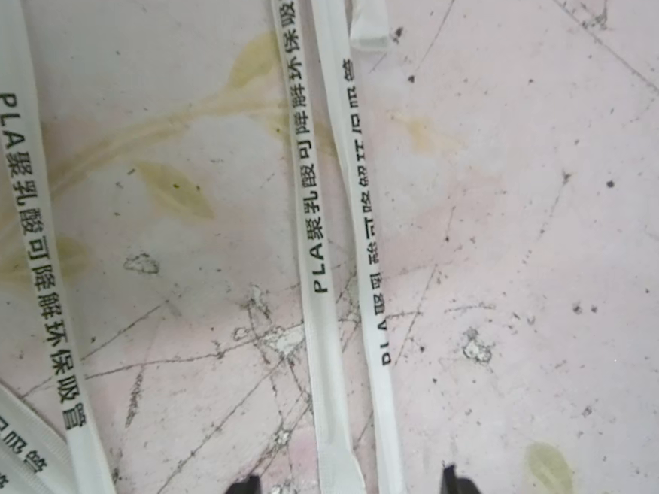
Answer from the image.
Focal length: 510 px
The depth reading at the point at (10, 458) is 16 cm.
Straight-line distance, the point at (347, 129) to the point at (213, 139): 4 cm.
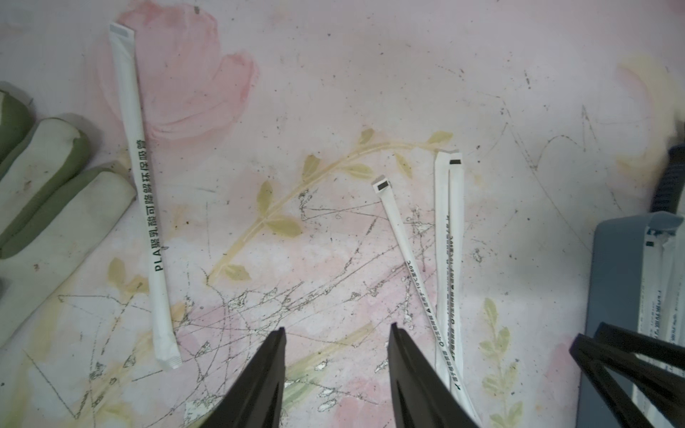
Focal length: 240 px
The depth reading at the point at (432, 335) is 22 cm.
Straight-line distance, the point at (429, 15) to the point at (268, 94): 18 cm.
